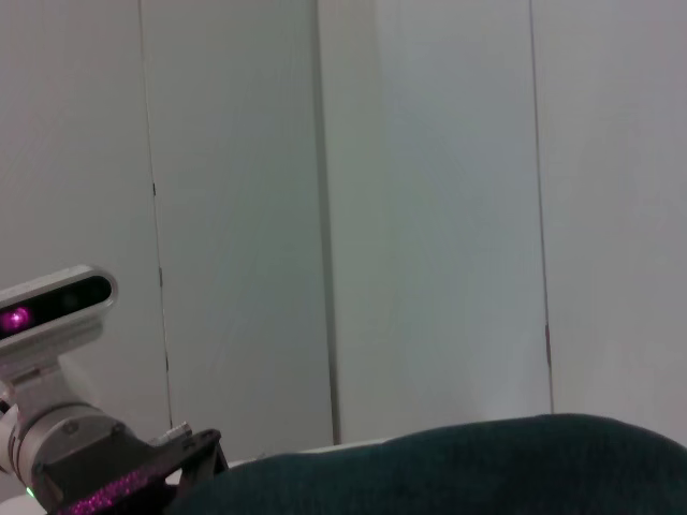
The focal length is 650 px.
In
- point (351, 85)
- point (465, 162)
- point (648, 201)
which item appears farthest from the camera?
point (351, 85)

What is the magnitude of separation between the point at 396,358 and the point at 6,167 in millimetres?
828

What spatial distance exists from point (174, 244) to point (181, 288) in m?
0.091

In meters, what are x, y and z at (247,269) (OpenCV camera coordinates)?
(-0.216, 0.021, 1.359)

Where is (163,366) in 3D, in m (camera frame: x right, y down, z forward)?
(-0.379, 0.216, 1.321)

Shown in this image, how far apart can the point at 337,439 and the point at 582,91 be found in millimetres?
973

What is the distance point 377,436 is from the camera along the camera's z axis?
3.939ft

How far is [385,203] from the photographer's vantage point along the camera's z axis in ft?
3.465

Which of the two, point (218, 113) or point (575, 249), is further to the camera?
point (218, 113)

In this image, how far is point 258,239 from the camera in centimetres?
136.3

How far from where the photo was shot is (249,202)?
1.359 metres

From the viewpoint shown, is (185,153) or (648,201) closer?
(648,201)

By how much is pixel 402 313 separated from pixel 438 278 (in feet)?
0.481

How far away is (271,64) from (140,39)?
26.3cm

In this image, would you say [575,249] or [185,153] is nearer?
[575,249]

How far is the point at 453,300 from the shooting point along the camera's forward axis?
2.872 ft

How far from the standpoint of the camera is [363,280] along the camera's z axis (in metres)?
1.184

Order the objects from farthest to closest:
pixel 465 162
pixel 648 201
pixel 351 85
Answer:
pixel 351 85, pixel 465 162, pixel 648 201

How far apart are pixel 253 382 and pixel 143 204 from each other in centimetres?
43.0

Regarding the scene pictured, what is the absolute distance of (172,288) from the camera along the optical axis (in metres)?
1.325

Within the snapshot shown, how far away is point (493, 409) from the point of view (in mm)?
820

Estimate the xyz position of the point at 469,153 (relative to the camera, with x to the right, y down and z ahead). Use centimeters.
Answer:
(14.7, -13.1, 80.4)

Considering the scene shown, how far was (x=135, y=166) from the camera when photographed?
1309mm
